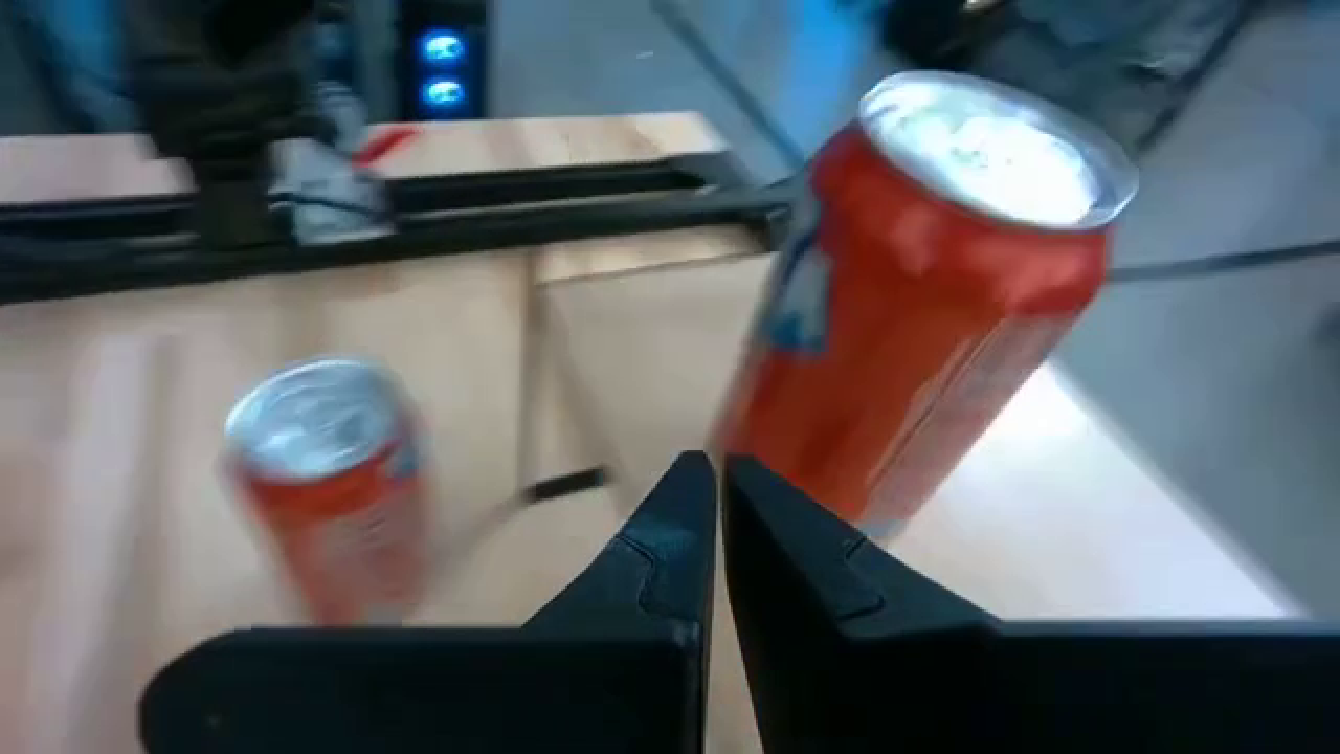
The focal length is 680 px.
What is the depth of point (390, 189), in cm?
49.6
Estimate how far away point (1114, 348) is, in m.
1.958
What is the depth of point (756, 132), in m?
2.489
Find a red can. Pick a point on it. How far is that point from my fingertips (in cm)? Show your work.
Where the fingertips would meet: at (731, 487), depth ≈ 10.9 cm
Red can: at (943, 262), depth ≈ 12.8 cm
Forward = object depth - fingertip depth = 12.8 - 10.9 = 1.9 cm
Right of the fingertips ≈ 4.2 cm
Down from the fingertips ≈ -3.9 cm
Straight-line distance = sqrt(forward^2 + right^2 + down^2) = sqrt(1.9^2 + 4.2^2 + (-3.9)^2) = 6.0 cm
